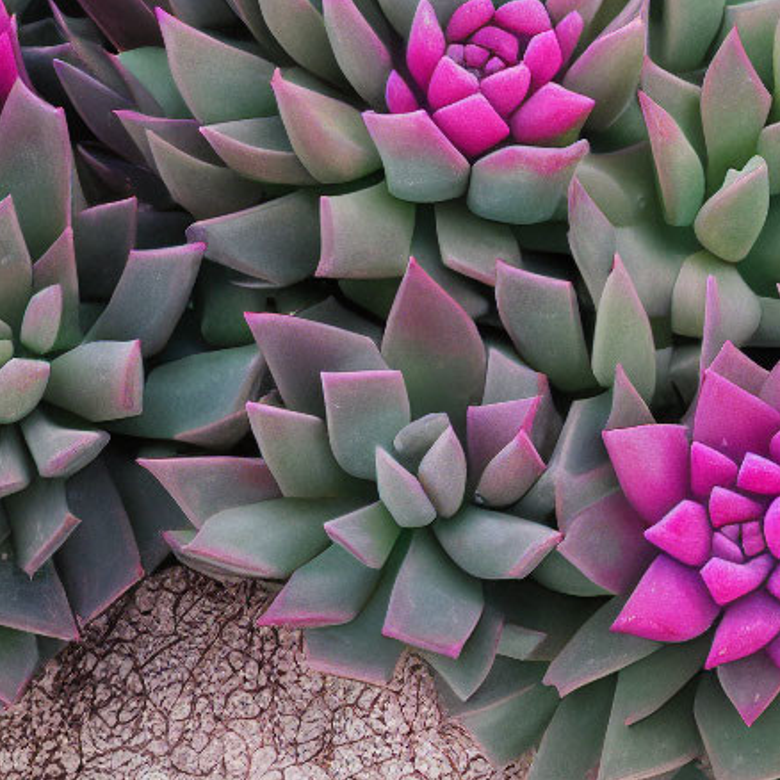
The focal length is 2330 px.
[request] is the green leaf at (433,346) over 5.6 centimeters wide
(Y/N)
[reply] N
[request] I'm about to grab the echeveria plant at (378,483). How wide is it?
[reply] 9.0 centimeters
[request] Range to the green leaf at (433,346)?
[reply] 56.1 centimeters
